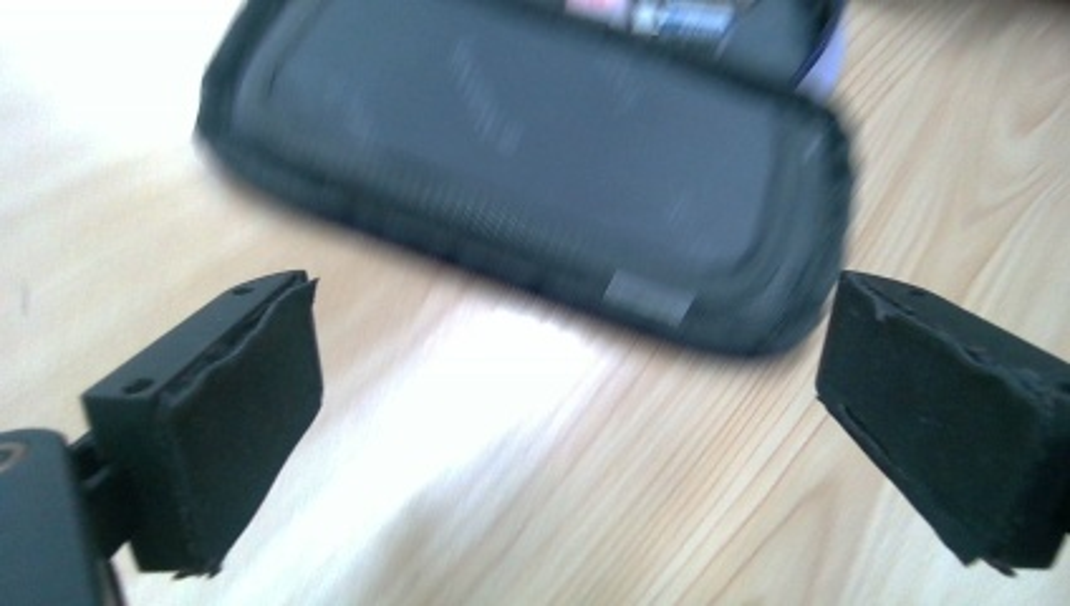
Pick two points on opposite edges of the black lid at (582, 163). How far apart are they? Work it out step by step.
True size: about 22.4 cm
Edge pixels: (225, 39), (840, 253)
Size in pixels = sqrt((840 - 225)^2 + (253 - 39)^2) = 651 px
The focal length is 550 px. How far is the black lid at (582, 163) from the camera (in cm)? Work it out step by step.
Distance from the camera = focal length * true size / size in pixels = 550 * 22.4 / 651 = 18.9 cm
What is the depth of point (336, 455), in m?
0.148
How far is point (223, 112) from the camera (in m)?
0.181
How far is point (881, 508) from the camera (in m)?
0.150
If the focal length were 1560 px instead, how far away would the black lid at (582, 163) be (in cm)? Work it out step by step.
Distance from the camera = focal length * true size / size in pixels = 1560 * 22.4 / 651 = 53.7 cm
